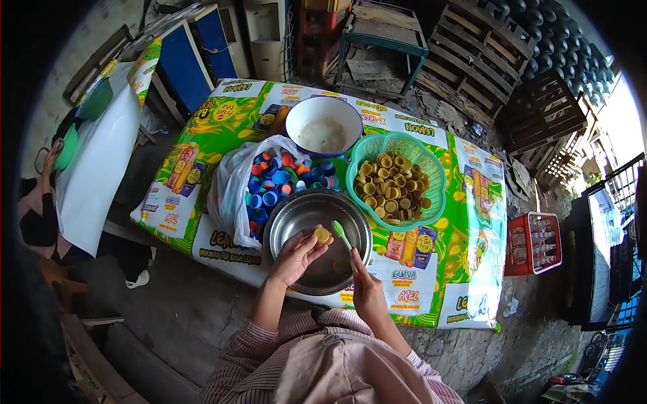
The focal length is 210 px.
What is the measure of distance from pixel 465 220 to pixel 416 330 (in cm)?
99.5

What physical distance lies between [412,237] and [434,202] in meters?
0.111

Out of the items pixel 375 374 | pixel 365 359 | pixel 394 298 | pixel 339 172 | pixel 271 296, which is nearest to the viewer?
pixel 375 374

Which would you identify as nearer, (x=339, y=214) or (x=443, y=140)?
(x=339, y=214)

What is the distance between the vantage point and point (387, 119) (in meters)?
0.636

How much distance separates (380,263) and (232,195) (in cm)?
39.1

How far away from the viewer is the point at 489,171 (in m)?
0.624

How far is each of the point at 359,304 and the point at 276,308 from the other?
149 mm

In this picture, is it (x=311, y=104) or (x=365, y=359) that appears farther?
(x=311, y=104)

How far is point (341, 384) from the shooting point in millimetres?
175

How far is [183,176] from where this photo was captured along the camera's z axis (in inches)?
20.47

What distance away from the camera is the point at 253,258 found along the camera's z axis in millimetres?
477

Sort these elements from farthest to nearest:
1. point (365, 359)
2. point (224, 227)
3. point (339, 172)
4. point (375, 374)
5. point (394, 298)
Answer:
point (339, 172) > point (394, 298) > point (224, 227) > point (365, 359) > point (375, 374)

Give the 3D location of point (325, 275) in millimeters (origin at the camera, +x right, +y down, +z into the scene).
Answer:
(-21, 142, 456)

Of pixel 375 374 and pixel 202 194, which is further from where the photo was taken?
pixel 202 194

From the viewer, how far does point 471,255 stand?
0.517 metres

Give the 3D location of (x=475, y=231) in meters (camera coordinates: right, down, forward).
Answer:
(0.441, 0.060, 0.539)

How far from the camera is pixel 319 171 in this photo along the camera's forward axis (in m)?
0.544

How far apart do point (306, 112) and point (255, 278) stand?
485 mm

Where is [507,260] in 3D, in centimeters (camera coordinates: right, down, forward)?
(80.0, 22.3, 69.4)

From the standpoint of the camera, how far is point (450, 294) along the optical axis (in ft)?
1.592

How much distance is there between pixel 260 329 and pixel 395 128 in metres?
0.661

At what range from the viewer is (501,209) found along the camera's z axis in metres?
0.589
